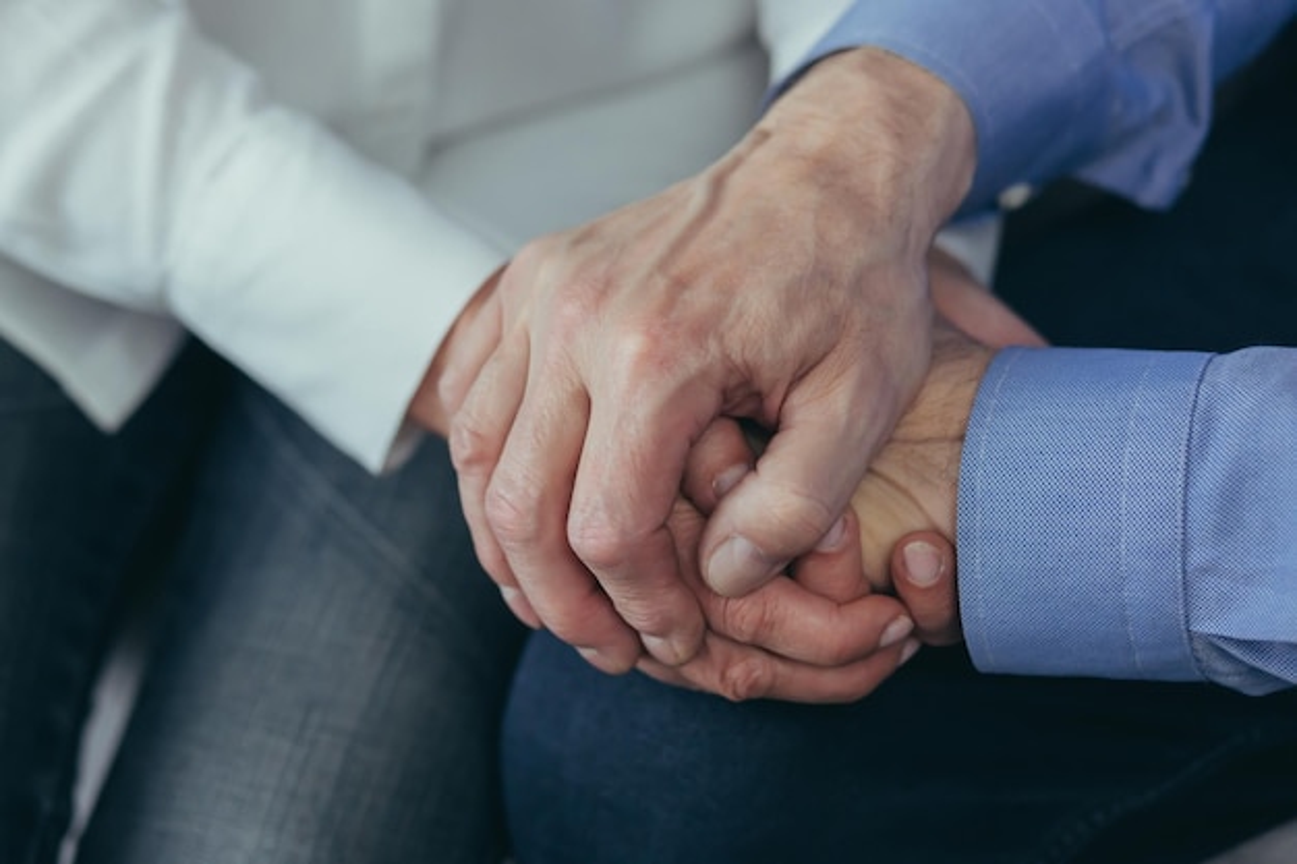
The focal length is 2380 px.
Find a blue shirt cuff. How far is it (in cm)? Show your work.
Location: (1078, 514)
Edges: (1070, 672), (1086, 353)
Apparent span = √((1086 − 1070)² + (672 − 353)²) = 319 px
Actual span ≈ 9.8 cm
Distance = focal length × actual span ÷ apparent span = 2380 × 9.8 ÷ 319 = 73.1 cm
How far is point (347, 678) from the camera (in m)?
0.86
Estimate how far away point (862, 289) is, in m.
0.74
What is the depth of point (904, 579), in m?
0.75
